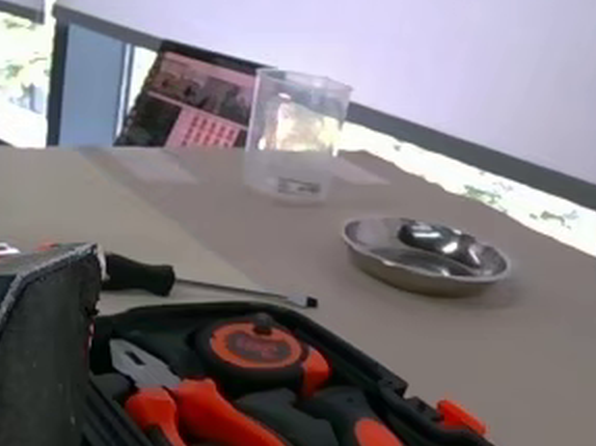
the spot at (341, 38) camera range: 114.7 centimetres.
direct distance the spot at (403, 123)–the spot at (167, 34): 54.3 centimetres.
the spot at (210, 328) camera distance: 41.2 centimetres.
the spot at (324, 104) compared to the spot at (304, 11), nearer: The spot at (324, 104).
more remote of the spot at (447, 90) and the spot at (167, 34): The spot at (167, 34).
